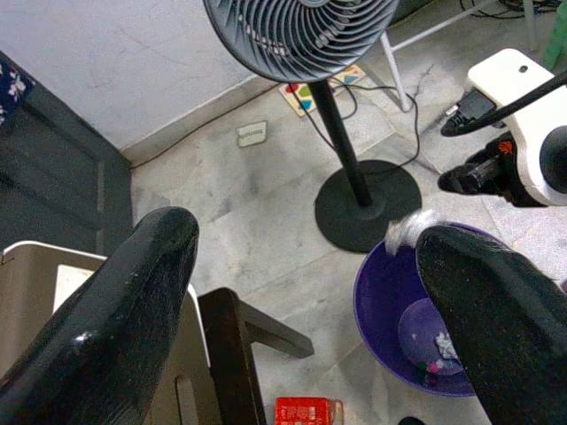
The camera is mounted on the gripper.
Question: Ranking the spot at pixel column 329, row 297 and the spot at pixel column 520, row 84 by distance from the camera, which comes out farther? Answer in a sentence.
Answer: The spot at pixel column 329, row 297 is the more distant one.

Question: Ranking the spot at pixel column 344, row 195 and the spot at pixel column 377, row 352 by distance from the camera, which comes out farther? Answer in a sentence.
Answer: The spot at pixel column 344, row 195 is the more distant one.

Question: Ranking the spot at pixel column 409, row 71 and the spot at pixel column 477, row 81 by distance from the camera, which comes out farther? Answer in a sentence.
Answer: The spot at pixel column 409, row 71 is the more distant one.

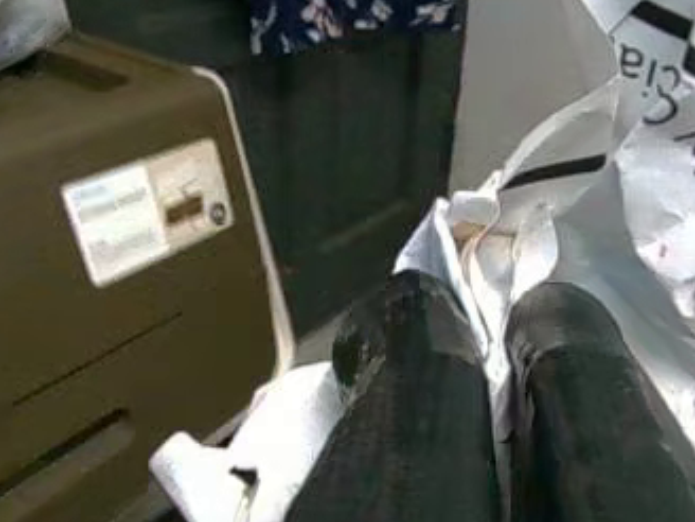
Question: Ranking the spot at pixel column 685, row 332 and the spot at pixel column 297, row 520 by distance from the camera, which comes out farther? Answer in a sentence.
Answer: The spot at pixel column 685, row 332 is the more distant one.

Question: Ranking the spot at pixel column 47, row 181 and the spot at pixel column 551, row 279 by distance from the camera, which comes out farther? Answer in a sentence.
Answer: The spot at pixel column 47, row 181 is the more distant one.

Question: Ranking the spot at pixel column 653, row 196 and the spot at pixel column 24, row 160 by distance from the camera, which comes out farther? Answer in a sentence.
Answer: The spot at pixel column 24, row 160 is the more distant one.

